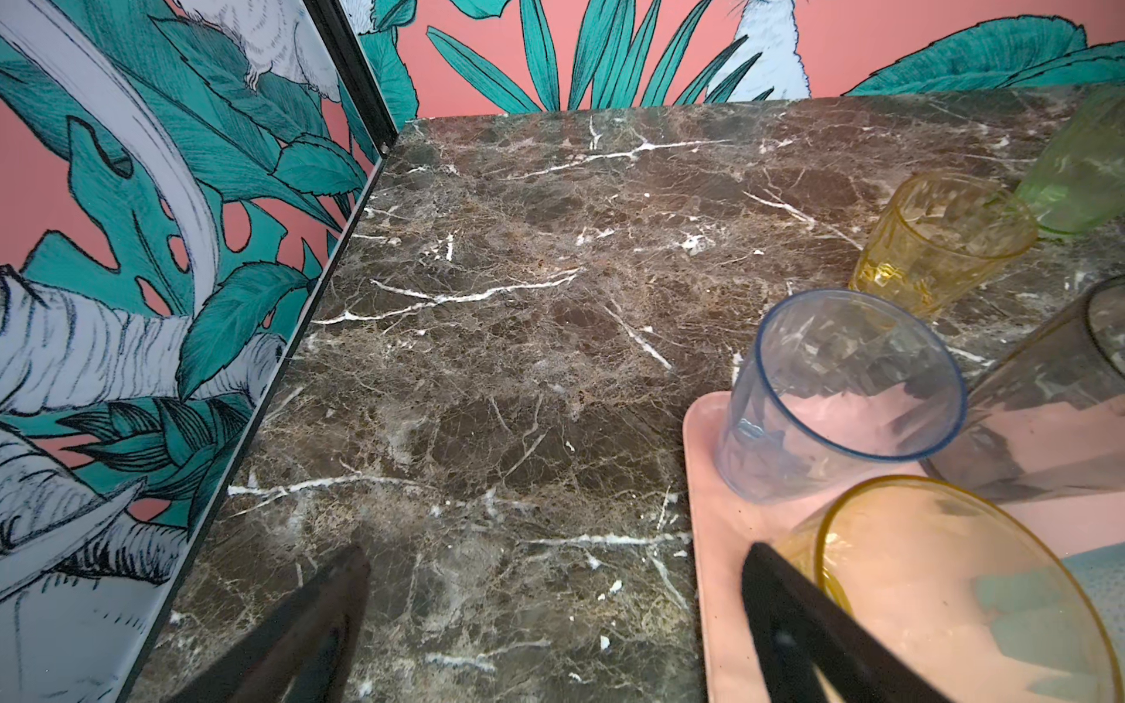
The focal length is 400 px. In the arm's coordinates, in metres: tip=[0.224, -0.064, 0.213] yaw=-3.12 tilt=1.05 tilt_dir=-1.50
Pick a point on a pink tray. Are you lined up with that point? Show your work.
Pink tray: pixel (740, 516)
Where the gripper would land if lowered straight down: (574, 600)
Error right in the picture ≈ 0.118 m
Error up in the picture ≈ 0.044 m
Picture right, in the arm's axes = (cos(yaw), sin(yaw)) = (cos(-3.12), sin(-3.12)) = (-1.000, -0.022)
Picture up, in the arm's axes = (-sin(yaw), cos(yaw)) = (0.022, -1.000)
Move = error right × picture right + error up × picture up = 0.118 × (-1.000, -0.022) + 0.044 × (0.022, -1.000) = (-0.117, -0.047) m
Goal = tip + move = (0.224, -0.064) + (-0.117, -0.047) = (0.107, -0.111) m
Length of the move = √((-0.117)² + (-0.047)²) = 0.126 m
Lined up (within 0.02 m)? 0.126 ≥ 0.02, so no
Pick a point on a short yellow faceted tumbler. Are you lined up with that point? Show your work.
Short yellow faceted tumbler: pixel (939, 250)
Where the gripper would land if lowered straight down: (574, 600)
Error right in the picture ≈ 0.264 m
Error up in the picture ≈ 0.187 m
Picture right, in the arm's axes = (cos(yaw), sin(yaw)) = (cos(-3.12), sin(-3.12)) = (-1.000, -0.022)
Picture up, in the arm's axes = (-sin(yaw), cos(yaw)) = (0.022, -1.000)
Move = error right × picture right + error up × picture up = 0.264 × (-1.000, -0.022) + 0.187 × (0.022, -1.000) = (-0.260, -0.193) m
Goal = tip + move = (0.224, -0.064) + (-0.260, -0.193) = (-0.036, -0.257) m
Length of the move = √((-0.260)² + (-0.193)²) = 0.324 m
Lined up (within 0.02 m)? 0.324 ≥ 0.02, so no
